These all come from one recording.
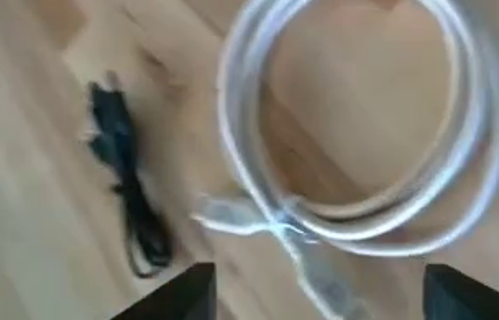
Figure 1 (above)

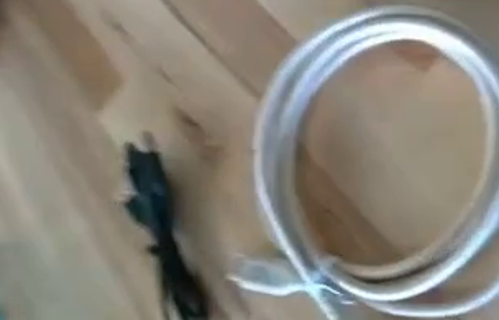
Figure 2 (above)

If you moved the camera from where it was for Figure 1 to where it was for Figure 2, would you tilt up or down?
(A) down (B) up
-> B
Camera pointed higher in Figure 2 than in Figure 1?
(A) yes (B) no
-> A
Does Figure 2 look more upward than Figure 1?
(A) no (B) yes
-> B
